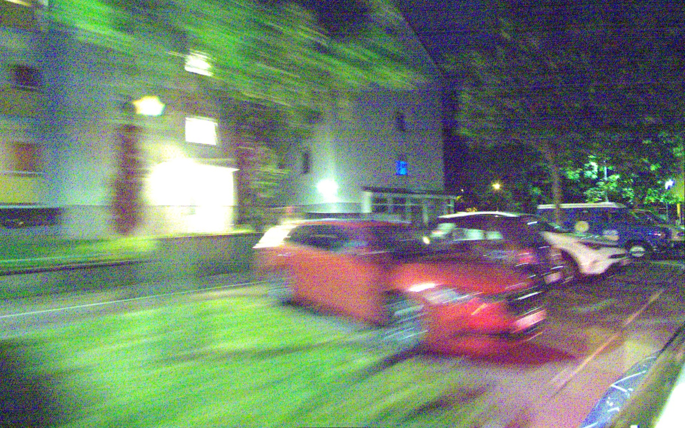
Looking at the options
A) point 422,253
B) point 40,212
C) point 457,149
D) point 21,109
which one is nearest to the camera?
point 422,253

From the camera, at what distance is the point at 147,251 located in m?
8.68

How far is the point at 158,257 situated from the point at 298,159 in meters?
13.3

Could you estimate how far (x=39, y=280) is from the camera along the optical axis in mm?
7271

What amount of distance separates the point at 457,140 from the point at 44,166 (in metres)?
26.9

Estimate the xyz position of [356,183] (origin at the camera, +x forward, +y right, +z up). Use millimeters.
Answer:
(19725, 1042, 1437)

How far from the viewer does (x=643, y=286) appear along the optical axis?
7.30m

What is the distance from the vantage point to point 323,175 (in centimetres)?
1933

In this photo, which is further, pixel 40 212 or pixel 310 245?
pixel 40 212

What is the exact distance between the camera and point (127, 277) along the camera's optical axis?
8.30 meters

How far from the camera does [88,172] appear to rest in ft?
38.4

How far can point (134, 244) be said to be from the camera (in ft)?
30.7

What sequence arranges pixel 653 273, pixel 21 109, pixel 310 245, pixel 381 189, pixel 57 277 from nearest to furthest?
pixel 310 245 < pixel 57 277 < pixel 653 273 < pixel 21 109 < pixel 381 189

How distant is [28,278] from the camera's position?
7146 millimetres

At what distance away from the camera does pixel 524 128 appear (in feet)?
34.3

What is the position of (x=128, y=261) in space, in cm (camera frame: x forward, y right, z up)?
(830, -492, -117)

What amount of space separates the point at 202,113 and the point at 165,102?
55 cm

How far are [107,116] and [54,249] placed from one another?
5.57m

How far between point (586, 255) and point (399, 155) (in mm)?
15886

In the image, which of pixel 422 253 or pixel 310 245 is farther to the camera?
pixel 310 245

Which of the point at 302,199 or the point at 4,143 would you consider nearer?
the point at 4,143

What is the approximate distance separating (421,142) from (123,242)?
1887 cm

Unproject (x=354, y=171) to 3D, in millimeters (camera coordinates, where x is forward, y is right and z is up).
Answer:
(19636, 943, 2073)
